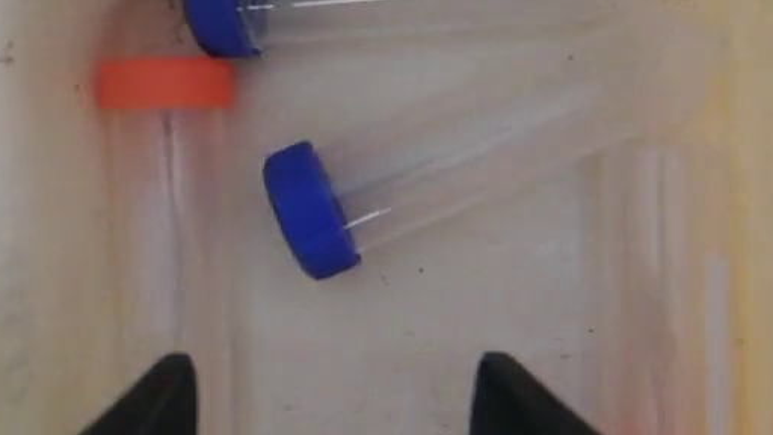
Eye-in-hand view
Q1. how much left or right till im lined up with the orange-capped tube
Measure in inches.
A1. Left by 1.7 inches

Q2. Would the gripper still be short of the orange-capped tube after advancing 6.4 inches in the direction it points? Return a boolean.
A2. False

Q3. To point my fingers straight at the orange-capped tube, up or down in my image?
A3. Up

